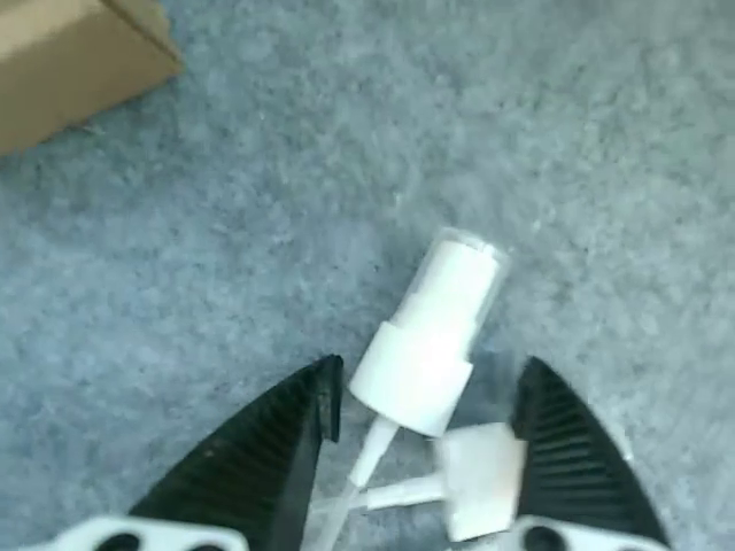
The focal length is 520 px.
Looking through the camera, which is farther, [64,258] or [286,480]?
[64,258]

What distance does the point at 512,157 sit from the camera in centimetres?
12.0

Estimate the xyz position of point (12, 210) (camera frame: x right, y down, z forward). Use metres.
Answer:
(-0.084, -0.015, 0.118)

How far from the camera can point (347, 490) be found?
12.6 centimetres

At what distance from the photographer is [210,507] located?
0.079 metres

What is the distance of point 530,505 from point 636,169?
8.1cm

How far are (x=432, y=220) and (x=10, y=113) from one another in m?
0.085

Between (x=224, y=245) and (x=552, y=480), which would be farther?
(x=224, y=245)

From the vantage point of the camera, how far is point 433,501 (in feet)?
0.415

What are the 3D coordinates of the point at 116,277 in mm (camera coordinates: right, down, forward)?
(-61, 0, 120)

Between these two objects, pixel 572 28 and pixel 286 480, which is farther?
pixel 572 28

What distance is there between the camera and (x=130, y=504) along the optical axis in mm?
125

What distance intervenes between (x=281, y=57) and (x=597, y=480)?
0.105 metres

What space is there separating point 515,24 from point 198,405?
0.115m

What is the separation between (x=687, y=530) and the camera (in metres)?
0.130

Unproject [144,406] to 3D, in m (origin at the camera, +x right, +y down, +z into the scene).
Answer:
(-0.056, 0.031, 0.123)

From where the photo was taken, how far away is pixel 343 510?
127mm

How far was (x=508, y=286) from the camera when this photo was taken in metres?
0.123

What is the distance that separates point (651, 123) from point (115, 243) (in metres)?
0.126

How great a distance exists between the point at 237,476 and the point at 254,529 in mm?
12

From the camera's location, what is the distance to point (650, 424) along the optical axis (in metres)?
0.127
